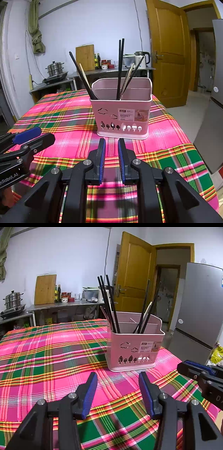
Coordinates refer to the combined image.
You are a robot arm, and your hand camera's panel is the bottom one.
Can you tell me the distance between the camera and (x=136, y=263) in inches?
56.73

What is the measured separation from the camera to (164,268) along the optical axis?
2.690 m

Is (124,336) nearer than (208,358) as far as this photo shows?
Yes

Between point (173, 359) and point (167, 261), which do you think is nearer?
point (173, 359)

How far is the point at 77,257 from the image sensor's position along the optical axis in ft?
4.251

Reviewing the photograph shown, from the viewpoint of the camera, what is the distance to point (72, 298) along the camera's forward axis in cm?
145.9

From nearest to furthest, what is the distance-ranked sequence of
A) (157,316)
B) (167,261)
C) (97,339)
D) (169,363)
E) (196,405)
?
(196,405), (169,363), (97,339), (167,261), (157,316)

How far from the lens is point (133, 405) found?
7.46 inches

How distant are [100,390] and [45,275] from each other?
166.3cm

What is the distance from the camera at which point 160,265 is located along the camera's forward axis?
259.2cm

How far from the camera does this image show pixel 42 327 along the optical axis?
0.534 m

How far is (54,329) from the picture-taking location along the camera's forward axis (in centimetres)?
52.2

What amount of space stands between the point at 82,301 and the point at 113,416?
1496 millimetres

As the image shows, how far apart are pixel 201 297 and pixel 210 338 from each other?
0.386 metres

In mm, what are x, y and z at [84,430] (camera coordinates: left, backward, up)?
(50, -135, -154)

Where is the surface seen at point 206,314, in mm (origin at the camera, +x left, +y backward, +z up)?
(-856, -697, 242)

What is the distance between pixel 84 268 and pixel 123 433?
1.874 meters
